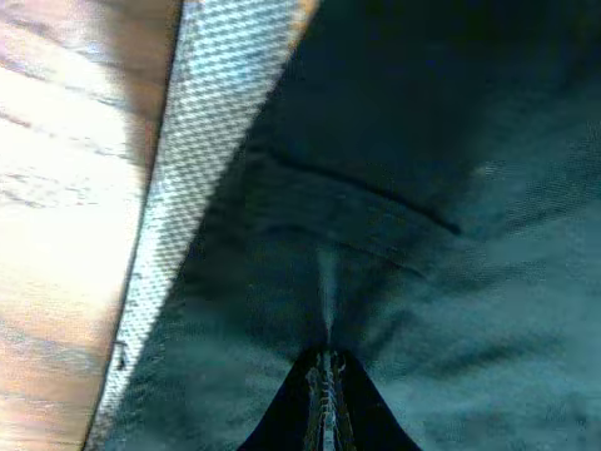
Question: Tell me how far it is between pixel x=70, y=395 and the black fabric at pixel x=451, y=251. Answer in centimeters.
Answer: The direct distance between pixel x=70, y=395 and the black fabric at pixel x=451, y=251 works out to 11.2 cm.

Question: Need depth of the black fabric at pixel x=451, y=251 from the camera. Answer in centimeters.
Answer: The distance between the lens and the black fabric at pixel x=451, y=251 is 10.1 cm.

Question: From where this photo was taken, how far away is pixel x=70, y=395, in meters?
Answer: Along the camera's viewing axis, pixel x=70, y=395 is 0.118 m out.

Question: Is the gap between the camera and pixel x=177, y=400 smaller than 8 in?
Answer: yes

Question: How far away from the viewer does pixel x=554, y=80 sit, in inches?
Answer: From the viewpoint of this photo, pixel x=554, y=80 is 3.1 in away.

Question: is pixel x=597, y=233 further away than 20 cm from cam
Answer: no

